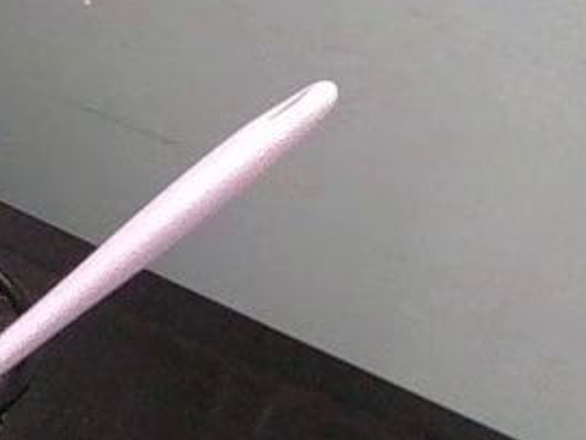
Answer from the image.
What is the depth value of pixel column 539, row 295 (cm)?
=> 71.8 centimetres
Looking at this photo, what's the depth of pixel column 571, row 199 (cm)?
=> 68.6 centimetres
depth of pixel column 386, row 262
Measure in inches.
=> 29.1 inches
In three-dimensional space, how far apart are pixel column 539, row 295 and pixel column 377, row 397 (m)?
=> 0.338 metres
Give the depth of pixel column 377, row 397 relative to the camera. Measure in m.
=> 0.421 metres
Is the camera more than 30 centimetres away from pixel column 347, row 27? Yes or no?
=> yes
